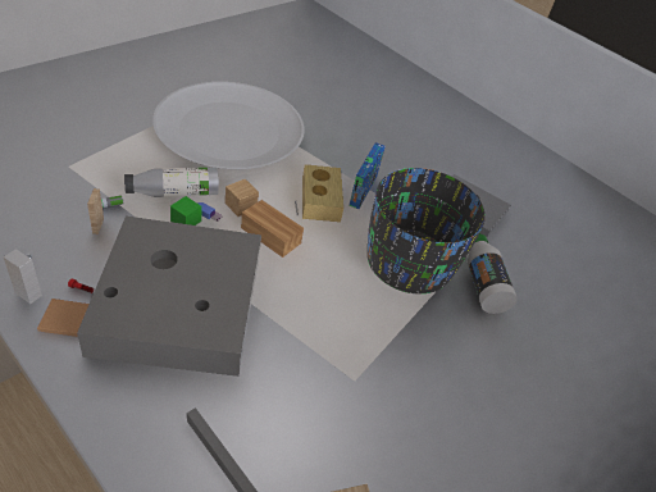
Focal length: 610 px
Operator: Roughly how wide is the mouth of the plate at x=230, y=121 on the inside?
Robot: approx. 262mm
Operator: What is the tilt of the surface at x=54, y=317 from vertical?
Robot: approx. 90°
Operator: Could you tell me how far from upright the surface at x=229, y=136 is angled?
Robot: approx. 90°
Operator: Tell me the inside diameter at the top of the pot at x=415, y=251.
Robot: approx. 158mm
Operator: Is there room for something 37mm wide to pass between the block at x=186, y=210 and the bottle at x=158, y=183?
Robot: no
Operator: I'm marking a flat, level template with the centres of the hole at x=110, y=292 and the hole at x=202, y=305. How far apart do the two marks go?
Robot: approx. 115mm
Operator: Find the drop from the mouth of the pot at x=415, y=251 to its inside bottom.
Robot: approx. 118mm
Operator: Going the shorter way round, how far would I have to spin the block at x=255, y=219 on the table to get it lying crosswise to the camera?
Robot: approx. 38°
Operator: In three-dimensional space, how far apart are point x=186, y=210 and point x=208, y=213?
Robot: approx. 41mm
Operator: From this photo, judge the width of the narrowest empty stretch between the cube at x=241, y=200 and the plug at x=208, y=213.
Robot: approx. 24mm
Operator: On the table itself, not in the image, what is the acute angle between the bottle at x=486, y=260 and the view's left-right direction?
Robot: approx. 85°
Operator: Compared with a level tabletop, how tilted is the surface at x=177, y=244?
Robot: approx. 0°
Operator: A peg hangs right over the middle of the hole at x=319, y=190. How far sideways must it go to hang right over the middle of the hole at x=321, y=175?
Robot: approx. 40mm
